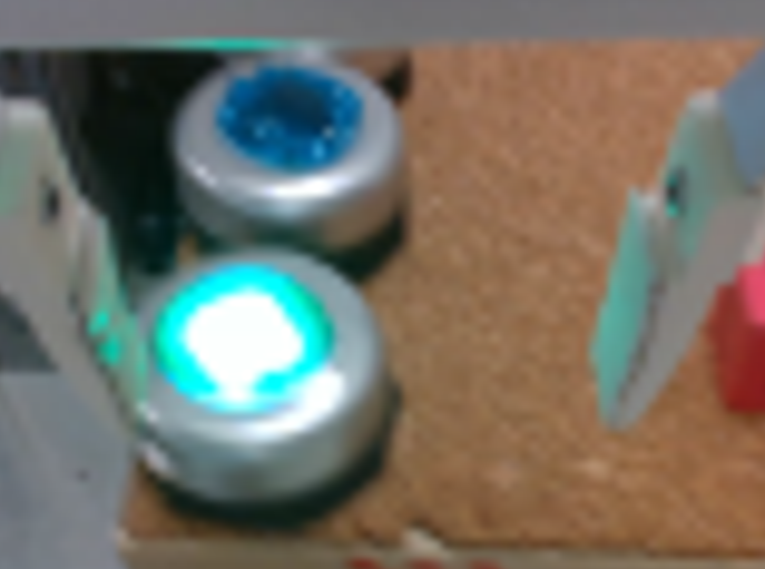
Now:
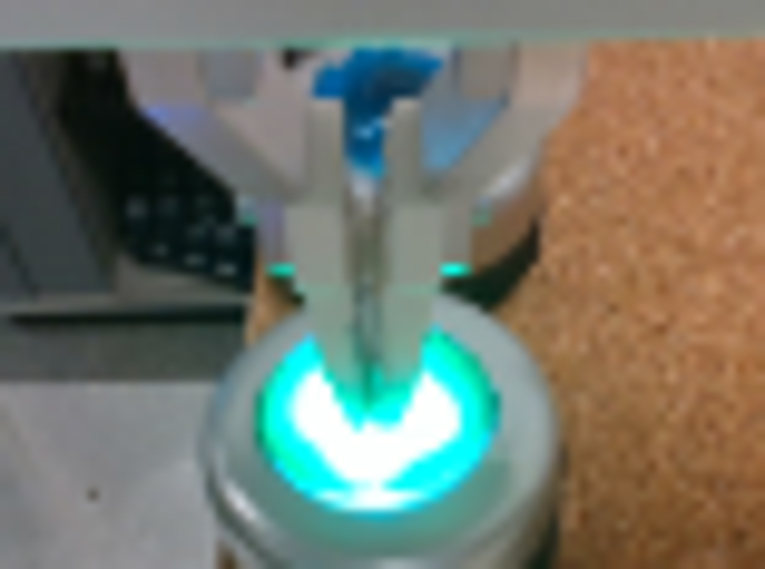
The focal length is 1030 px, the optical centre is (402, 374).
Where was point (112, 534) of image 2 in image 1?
[95, 514]
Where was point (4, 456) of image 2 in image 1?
[1, 441]
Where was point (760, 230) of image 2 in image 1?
[584, 231]
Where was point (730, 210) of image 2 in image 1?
[564, 215]
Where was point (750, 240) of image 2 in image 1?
[575, 238]
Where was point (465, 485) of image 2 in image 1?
[303, 392]
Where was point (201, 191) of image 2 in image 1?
hidden
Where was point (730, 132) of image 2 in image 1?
[575, 154]
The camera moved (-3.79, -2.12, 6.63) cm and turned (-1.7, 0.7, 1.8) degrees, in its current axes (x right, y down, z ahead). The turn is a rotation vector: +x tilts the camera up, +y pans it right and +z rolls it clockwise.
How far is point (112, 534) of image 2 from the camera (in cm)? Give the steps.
Same point in image 1: (95, 514)
Lens distortion: small
Without the rotation = (95, 514) rotated by (1.7, -0.7, -1.8) degrees = (86, 493)
Disparity in y = 493 - 534 = -41 px
Pixels from centre = 493 - 374 = 119 px
Depth = (focal length * move down - pixels from centre * move ahead) / disparity = (1030 * (-2.12) - 119 * 6.63) / (-41) = (-2183.6 - 788.97) / (-41) = -2972.57 / (-41) = 72.5 cm
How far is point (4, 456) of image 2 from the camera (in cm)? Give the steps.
Same point in image 1: (1, 441)
Lens distortion: small
Without the rotation = (1, 441) rotated by (1.7, -0.7, -1.8) degrees = (-11, 423)
Disparity in y = 423 - 456 = -33 px
Pixels from centre = 423 - 374 = 49 px
Depth = (focal length * move down - pixels from centre * move ahead) / disparity = (1030 * (-2.12) - 49 * 6.63) / (-33) = (-2183.6 - 324.87) / (-33) = -2508.47 / (-33) = 76.0 cm
